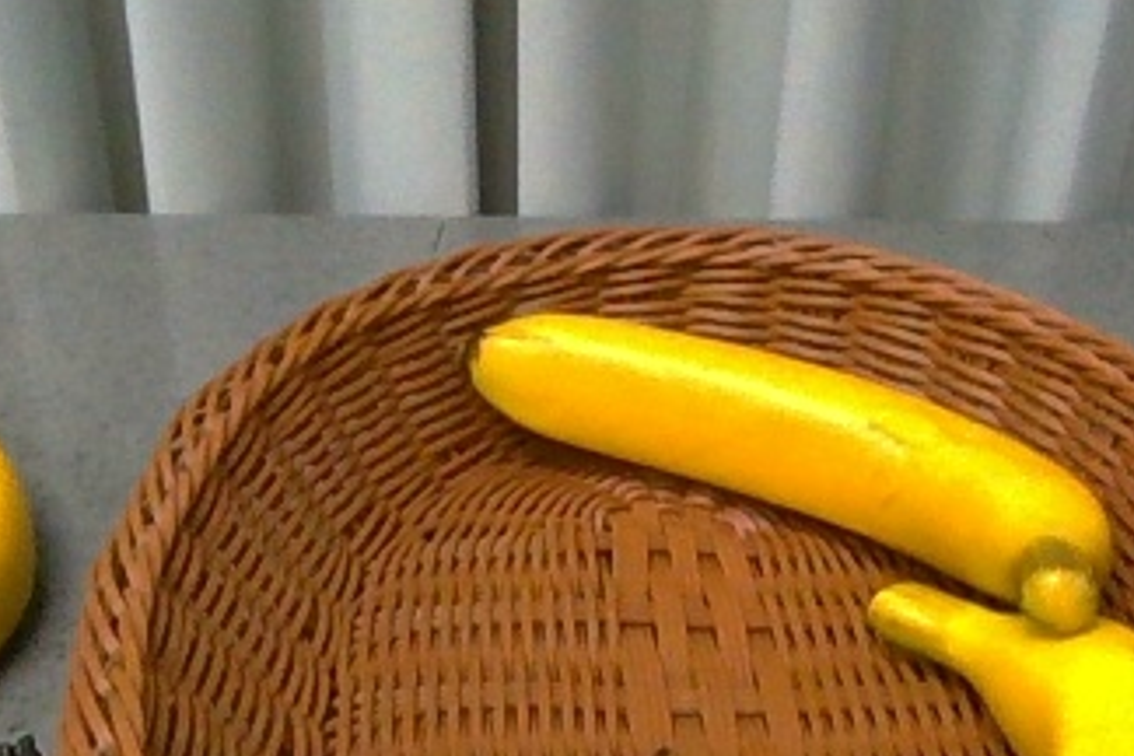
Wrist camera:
Operator: left or right: which way should the long banana at (x=887, y=463) move to be centred horizontally in the shot?
Options: left | right
Robot: left
Operator: Is the long banana at (x=887, y=463) broader than 0.022 m?
Options: No | Yes
Robot: Yes
